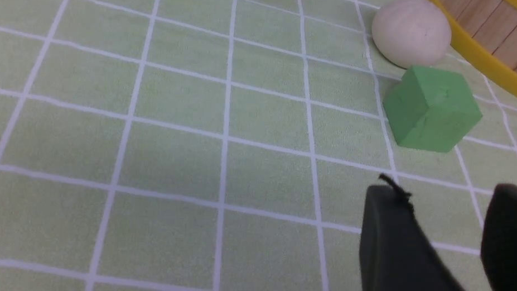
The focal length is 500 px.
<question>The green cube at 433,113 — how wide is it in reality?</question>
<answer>5.5cm</answer>
